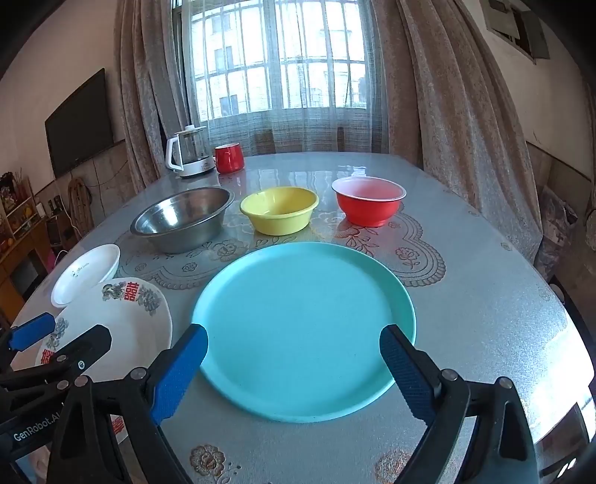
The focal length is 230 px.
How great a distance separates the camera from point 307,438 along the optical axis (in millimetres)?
124

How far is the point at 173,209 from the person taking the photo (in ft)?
1.212

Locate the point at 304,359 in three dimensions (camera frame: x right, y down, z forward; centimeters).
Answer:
(0.9, 8.2, 17.9)

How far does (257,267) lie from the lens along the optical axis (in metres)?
0.273

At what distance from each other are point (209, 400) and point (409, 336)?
17.6cm

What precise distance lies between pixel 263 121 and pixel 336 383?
1.215 m

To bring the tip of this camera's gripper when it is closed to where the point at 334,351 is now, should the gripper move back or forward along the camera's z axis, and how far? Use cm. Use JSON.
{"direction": "forward", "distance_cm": 5.3}

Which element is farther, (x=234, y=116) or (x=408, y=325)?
(x=234, y=116)

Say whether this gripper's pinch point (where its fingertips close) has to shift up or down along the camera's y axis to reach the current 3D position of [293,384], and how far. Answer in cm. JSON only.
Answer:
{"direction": "down", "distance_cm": 6.0}

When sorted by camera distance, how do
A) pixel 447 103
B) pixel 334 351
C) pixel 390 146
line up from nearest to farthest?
pixel 334 351, pixel 447 103, pixel 390 146

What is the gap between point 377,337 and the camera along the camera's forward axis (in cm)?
18.9

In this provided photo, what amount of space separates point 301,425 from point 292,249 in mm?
207

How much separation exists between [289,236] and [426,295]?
0.672 ft

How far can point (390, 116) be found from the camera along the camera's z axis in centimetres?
80.4

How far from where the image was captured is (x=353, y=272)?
10.36 inches

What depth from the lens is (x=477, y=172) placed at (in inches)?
27.45

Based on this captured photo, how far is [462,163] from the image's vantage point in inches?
27.70

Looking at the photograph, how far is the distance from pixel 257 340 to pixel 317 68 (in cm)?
121.1

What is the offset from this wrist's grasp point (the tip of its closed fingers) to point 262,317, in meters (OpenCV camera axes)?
(-0.031, 0.018, 0.087)

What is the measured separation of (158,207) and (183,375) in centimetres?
36.7

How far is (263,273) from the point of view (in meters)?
0.266

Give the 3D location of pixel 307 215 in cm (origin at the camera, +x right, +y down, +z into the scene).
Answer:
(2.0, -6.3, 31.5)

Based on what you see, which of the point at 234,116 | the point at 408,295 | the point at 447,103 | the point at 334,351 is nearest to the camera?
the point at 334,351

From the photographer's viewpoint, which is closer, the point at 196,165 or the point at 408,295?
the point at 408,295

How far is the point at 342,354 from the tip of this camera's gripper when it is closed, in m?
0.077

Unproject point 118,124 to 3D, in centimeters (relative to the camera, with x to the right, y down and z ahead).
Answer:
(-112.0, -87.8, 95.4)

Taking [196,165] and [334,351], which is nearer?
[334,351]
